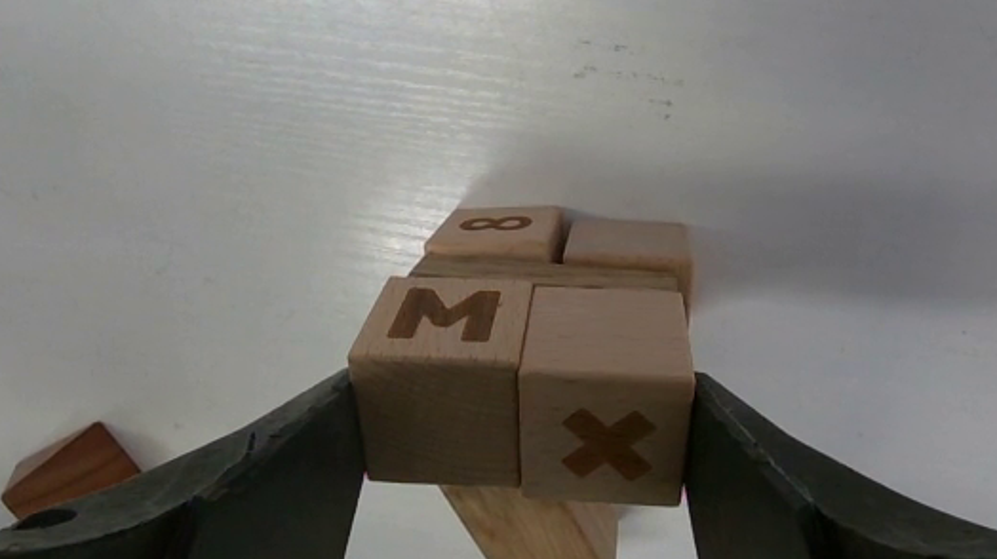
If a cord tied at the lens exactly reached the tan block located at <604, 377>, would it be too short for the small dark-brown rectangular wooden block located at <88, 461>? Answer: yes
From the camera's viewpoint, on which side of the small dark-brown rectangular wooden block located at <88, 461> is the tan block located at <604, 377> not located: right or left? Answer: left
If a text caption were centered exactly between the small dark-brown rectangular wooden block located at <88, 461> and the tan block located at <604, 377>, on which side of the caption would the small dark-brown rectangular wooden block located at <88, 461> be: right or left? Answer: left
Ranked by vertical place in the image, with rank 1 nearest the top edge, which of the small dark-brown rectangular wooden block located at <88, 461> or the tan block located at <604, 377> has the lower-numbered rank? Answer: the tan block
